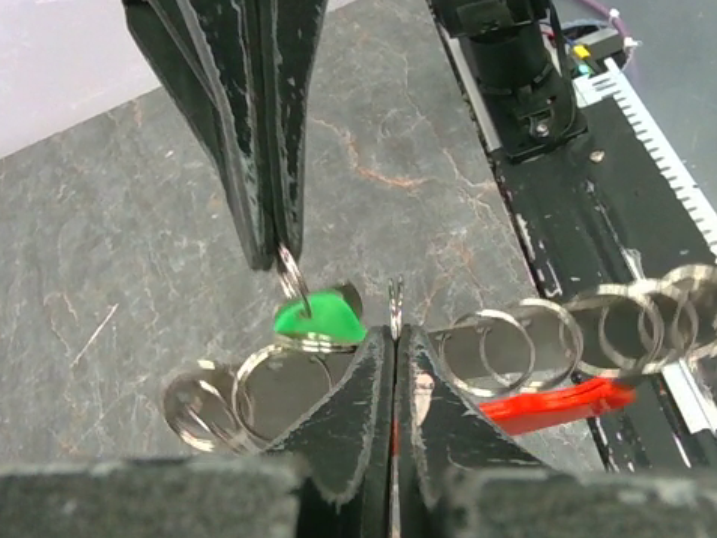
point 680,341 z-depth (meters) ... 0.15
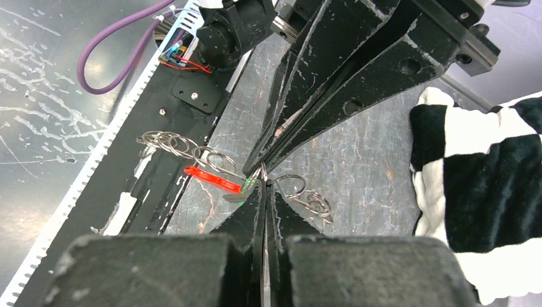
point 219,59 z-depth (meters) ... 0.41
